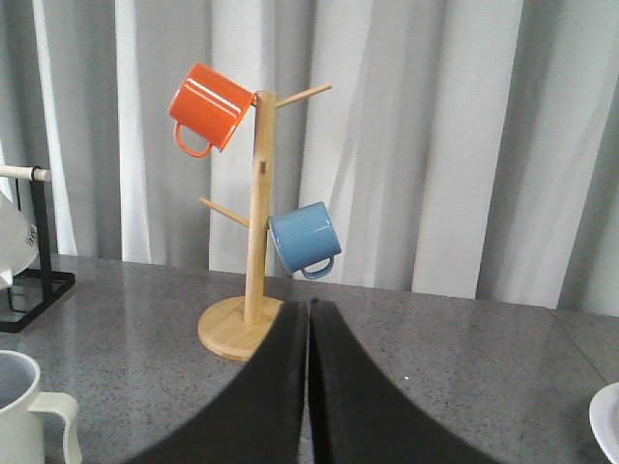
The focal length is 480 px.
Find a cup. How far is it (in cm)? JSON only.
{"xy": [304, 236], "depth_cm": 52.8}
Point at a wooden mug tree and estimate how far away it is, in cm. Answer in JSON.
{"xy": [233, 326], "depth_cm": 58.0}
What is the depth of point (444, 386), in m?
0.527
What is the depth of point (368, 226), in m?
0.701
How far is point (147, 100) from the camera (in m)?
0.643
